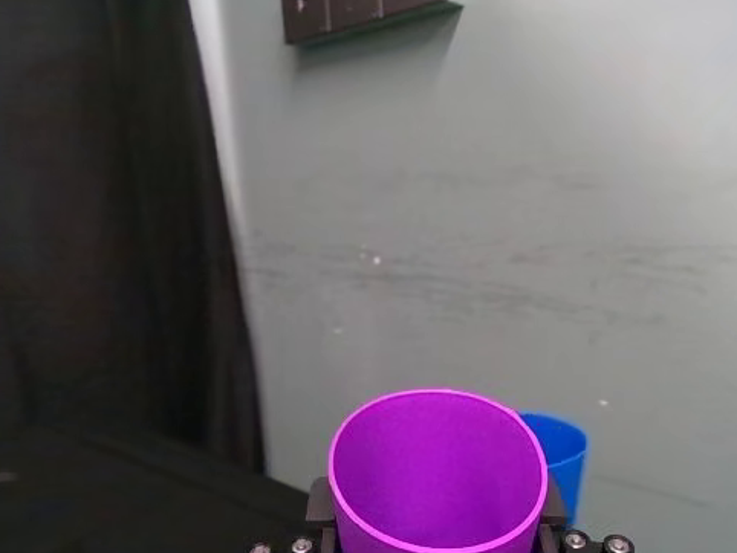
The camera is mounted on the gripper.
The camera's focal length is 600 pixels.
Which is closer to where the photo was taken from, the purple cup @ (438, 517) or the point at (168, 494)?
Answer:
the purple cup @ (438, 517)
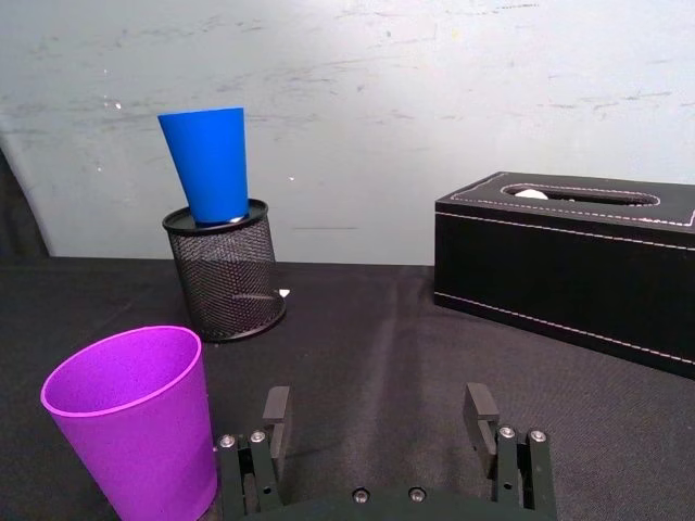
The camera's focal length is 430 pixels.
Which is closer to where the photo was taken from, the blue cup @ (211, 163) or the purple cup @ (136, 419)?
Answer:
the purple cup
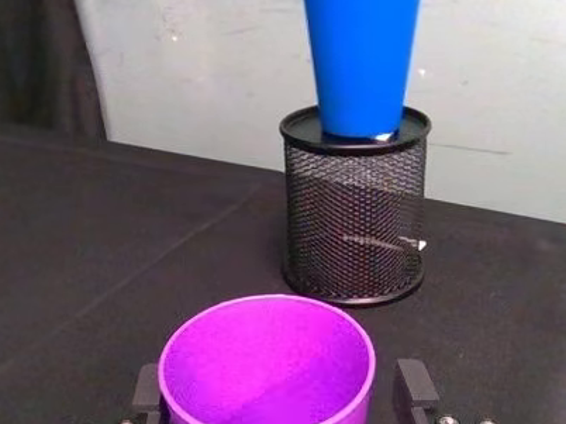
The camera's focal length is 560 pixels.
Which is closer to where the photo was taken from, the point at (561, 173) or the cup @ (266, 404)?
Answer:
the cup @ (266, 404)
